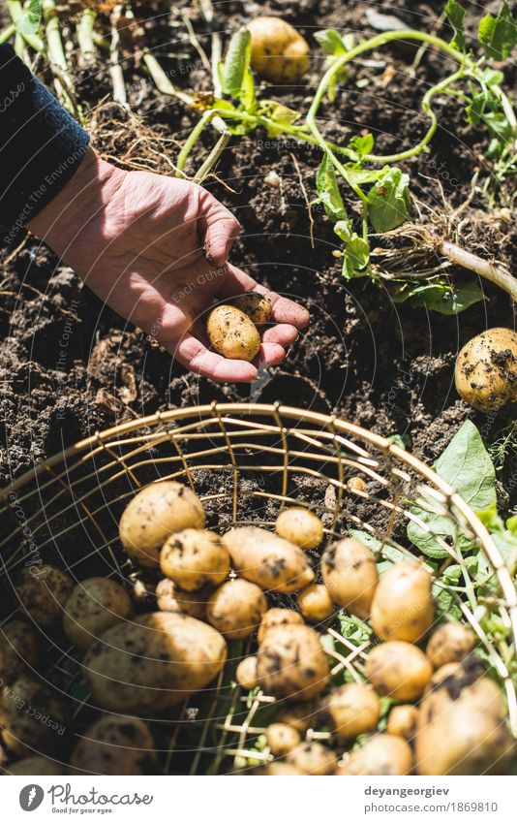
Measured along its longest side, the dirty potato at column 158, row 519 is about 61 millimeters.
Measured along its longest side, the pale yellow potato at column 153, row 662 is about 89 millimeters.
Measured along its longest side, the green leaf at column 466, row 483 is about 100 millimeters.
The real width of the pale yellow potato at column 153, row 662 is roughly 59 millimeters.
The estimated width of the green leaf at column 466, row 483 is 53 millimeters.
